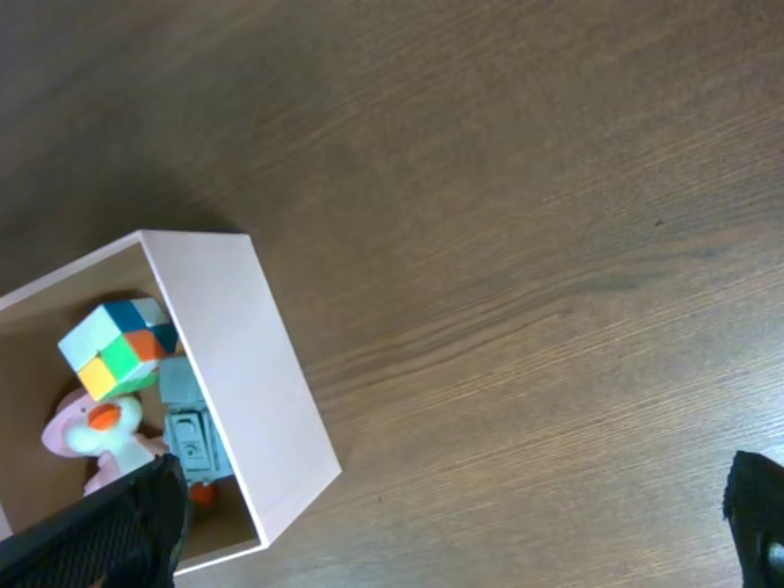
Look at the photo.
sideways offset of the box near (0,374) from fingertips: left by 31.0 centimetres
gripper tip distance to the colourful cube near (116,343): 34.1 centimetres
the box near (0,374) along-axis offset from the jaw tips: 23.4 centimetres
